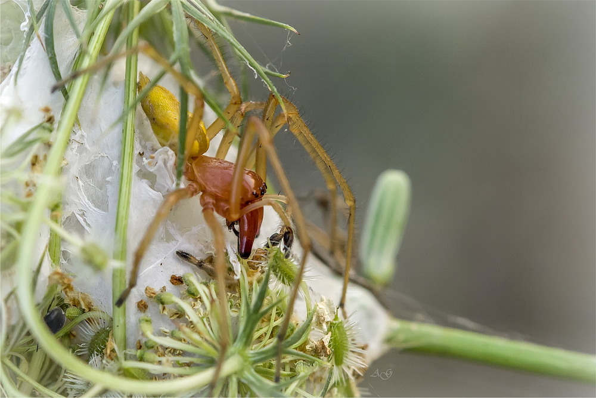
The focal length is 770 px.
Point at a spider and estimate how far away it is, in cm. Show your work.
Position in the image: (238, 179)
Edge pixels: (149, 48), (342, 310)
Apparent size = sqrt((342 - 149)^2 + (310 - 48)^2) = 325 px
True size ≈ 1.9 cm
Distance = focal length * true size / apparent size = 770 * 1.9 / 325 = 4.5 cm
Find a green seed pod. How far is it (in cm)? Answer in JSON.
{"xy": [385, 225], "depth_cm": 6.1}
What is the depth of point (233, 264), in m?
0.043
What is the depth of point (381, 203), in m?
0.062
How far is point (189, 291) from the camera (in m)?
0.040
